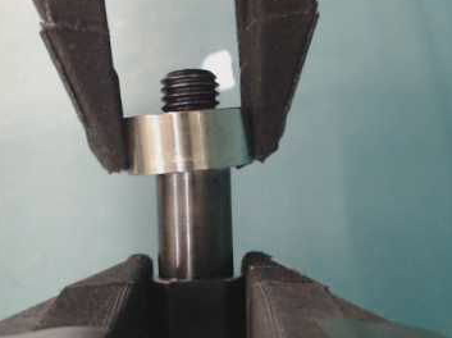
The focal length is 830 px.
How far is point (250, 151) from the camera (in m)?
0.160
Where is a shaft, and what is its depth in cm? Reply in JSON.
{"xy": [195, 218], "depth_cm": 15.8}
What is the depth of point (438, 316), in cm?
23.6
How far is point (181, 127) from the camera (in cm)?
15.5
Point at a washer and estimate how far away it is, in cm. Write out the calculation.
Position in the image: (187, 142)
Opposite edges: (128, 147), (245, 136)
Apparent span = √((245 - 128)² + (147 - 136)²) = 118 px
Actual span ≈ 2.2 cm
Distance from the camera = focal length · actual span / apparent span = 830 · 2.2 / 118 = 15.5 cm
